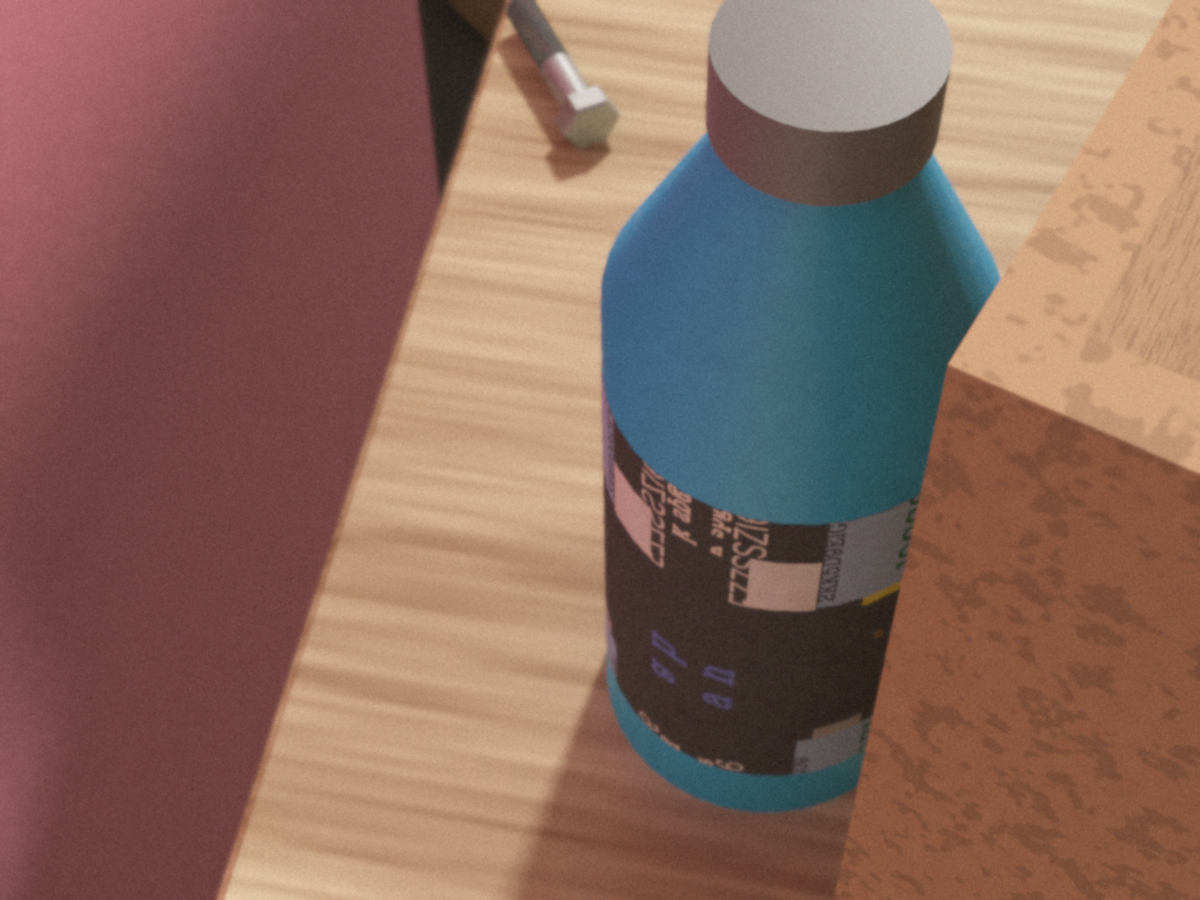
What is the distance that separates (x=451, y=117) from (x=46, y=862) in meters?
0.938

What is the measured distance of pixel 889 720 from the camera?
0.179m

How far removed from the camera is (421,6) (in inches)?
54.52

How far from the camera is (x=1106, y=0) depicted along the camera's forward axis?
0.479 metres

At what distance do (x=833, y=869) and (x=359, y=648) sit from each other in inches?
3.85

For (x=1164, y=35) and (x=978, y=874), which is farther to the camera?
(x=978, y=874)

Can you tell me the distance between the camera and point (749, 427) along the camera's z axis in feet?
0.874

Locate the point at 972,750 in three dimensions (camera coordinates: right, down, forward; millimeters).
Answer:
(33, 26, 175)

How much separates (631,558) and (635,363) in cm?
4.8

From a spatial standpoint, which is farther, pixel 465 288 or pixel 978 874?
pixel 465 288

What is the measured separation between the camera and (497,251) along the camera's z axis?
435 millimetres

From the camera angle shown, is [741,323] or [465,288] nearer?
[741,323]

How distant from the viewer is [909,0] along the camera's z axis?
249mm

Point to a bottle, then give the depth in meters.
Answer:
(780, 397), 0.263 meters

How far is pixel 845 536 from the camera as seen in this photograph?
28.3 cm

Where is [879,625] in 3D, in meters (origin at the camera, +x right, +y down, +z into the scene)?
(0.044, 0.027, 0.310)

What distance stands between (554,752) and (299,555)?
0.260 m

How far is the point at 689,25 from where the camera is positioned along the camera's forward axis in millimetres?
475
